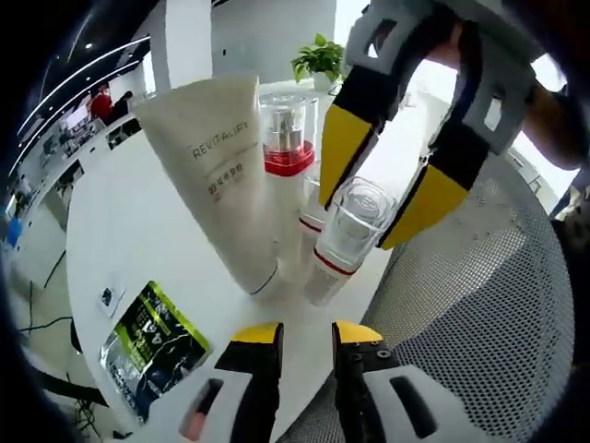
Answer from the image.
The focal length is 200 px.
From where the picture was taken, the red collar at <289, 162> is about 4.7in away.
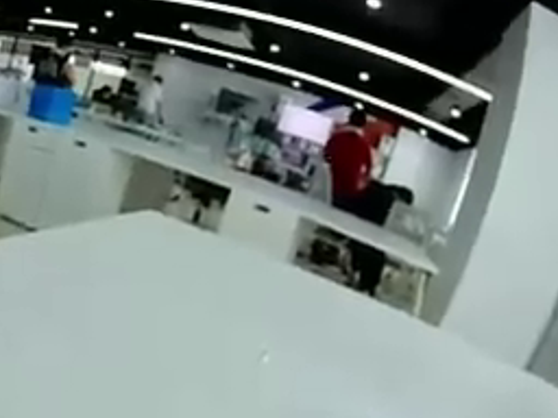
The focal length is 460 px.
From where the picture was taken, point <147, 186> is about 128.0in away.
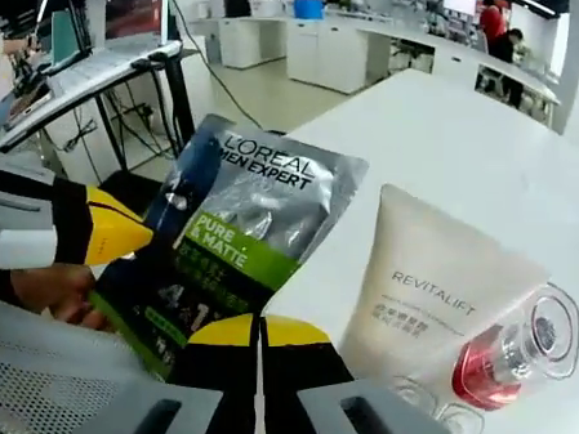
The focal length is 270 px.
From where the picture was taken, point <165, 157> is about 67.7in away.
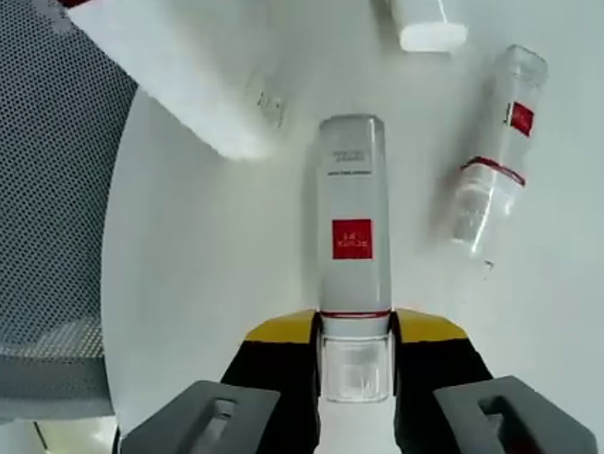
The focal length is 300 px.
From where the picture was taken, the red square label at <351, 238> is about 4.1in away.
